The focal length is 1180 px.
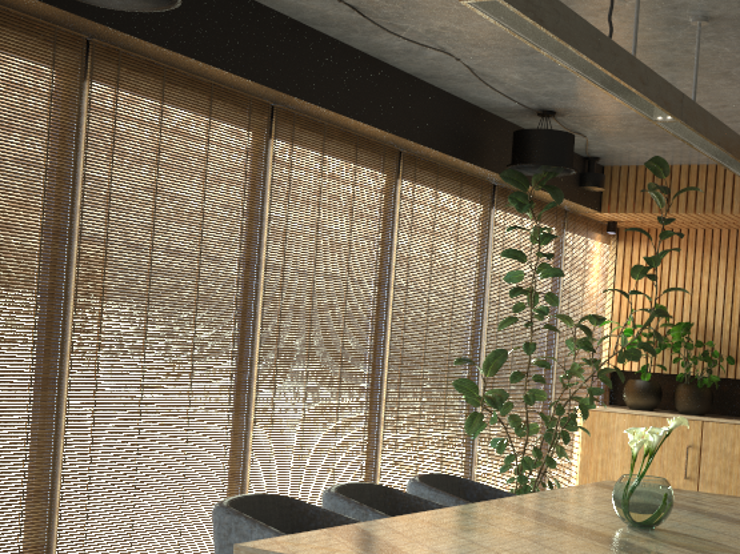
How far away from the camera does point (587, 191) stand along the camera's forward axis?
413 inches

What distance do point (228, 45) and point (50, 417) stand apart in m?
2.12

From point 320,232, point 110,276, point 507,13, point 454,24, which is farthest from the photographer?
point 320,232

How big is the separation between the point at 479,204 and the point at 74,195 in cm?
422

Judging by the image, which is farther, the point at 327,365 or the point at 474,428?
the point at 474,428

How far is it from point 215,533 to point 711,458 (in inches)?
252

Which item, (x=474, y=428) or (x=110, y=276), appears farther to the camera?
(x=474, y=428)

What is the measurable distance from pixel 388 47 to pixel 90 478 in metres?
3.11

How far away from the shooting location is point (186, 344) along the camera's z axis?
21.0 feet

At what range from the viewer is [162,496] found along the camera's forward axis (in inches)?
246

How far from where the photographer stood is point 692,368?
37.1ft

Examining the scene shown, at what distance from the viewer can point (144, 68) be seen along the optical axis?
6.08 meters

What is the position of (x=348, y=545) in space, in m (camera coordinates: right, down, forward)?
(-0.08, 1.04, 4.52)

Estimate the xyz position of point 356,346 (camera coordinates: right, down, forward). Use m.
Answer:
(-0.09, 0.46, 7.82)

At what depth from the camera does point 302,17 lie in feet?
22.0

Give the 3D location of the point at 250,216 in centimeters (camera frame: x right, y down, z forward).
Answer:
(-68, -34, 683)

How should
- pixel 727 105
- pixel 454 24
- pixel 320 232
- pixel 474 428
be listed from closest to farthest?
pixel 454 24
pixel 320 232
pixel 727 105
pixel 474 428

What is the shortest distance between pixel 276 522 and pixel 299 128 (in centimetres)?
254

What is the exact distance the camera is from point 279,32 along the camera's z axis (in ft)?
21.7

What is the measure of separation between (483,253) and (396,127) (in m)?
1.95

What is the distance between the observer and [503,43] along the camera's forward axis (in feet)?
22.5

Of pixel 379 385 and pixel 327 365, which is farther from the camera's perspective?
pixel 379 385

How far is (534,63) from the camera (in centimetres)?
727
